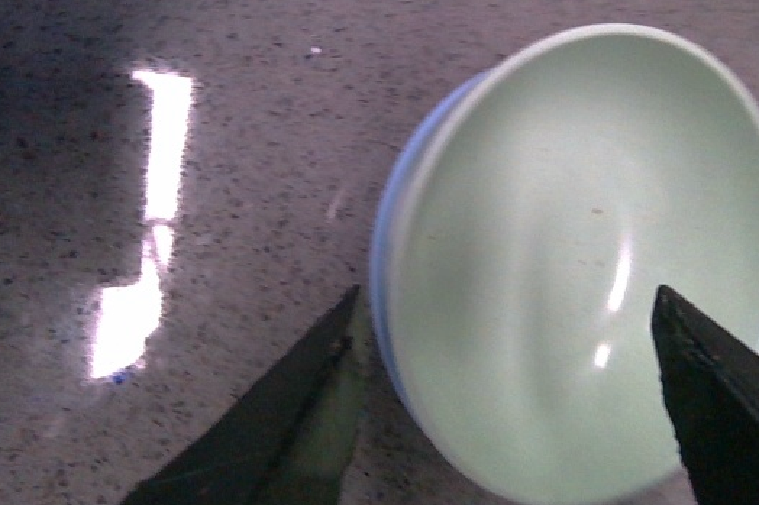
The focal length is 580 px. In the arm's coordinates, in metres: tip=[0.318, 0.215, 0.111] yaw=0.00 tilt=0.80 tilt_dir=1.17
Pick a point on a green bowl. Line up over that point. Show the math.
Green bowl: at (606, 168)
Spot straight below the gripper: (353, 292)
Error right in the picture ≈ 0.091 m
Error up in the picture ≈ 0.049 m
Picture right, in the arm's axes = (cos(yaw), sin(yaw)) = (cos(0.00), sin(0.00)) = (1.000, 0.000)
Picture up, in the arm's axes = (-sin(yaw), cos(yaw)) = (0.000, 1.000)
Move = error right × picture right + error up × picture up = 0.091 × (1.000, 0.000) + 0.049 × (0.000, 1.000) = (0.091, 0.049) m
Target = tip + move = (0.318, 0.215) + (0.091, 0.049) = (0.409, 0.264) m
Distance to move = √(0.091² + 0.049²) = 0.103 m
Lined up already (within 0.02 m)? 0.103 ≥ 0.02, so no
